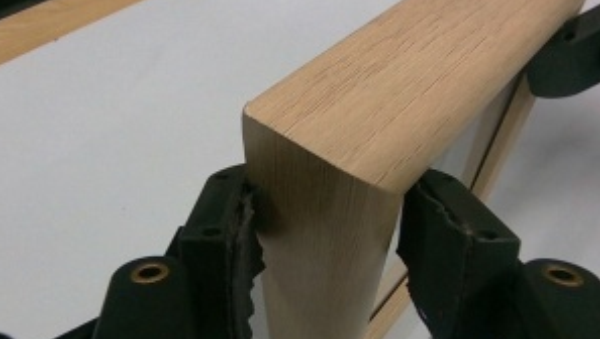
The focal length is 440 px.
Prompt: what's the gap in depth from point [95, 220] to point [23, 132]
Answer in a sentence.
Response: From the viewpoint, point [23, 132] is farther than point [95, 220] by approximately 3.9 cm.

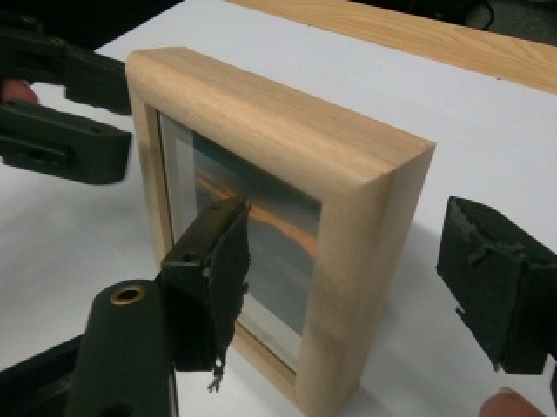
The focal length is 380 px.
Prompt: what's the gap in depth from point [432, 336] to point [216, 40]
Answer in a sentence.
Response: From the viewpoint, point [216, 40] is farther than point [432, 336] by approximately 23.2 cm.

